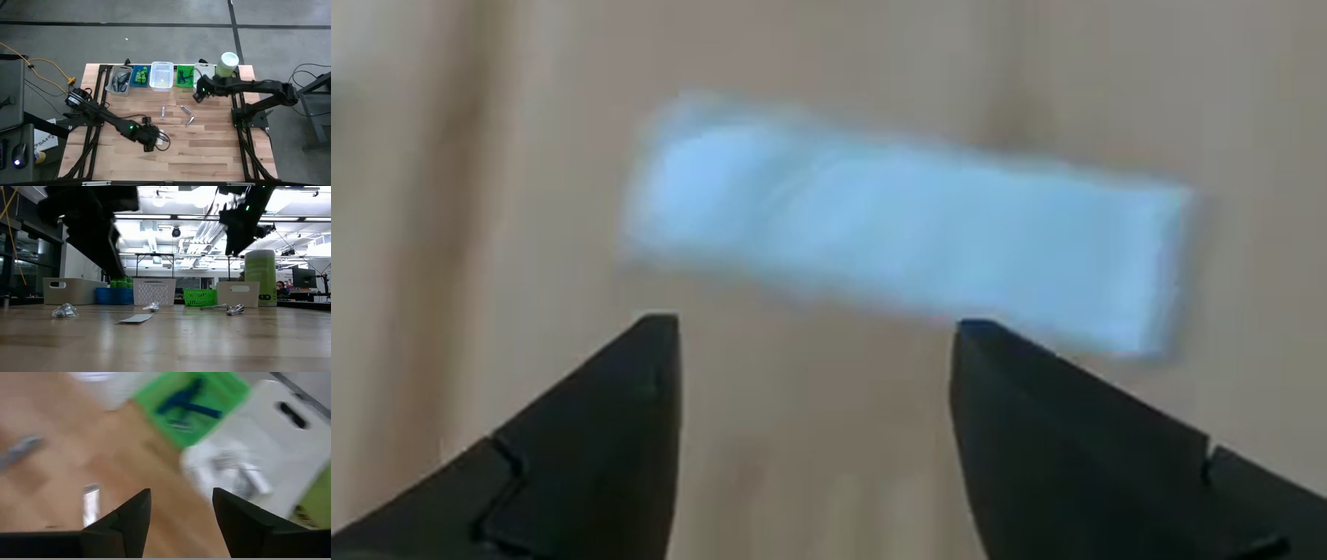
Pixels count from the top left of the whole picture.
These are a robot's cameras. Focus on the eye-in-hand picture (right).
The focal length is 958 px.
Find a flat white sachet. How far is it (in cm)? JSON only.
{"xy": [909, 228], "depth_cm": 16.7}
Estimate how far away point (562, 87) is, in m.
0.182
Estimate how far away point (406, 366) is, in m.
0.179
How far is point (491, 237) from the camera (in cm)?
18.0
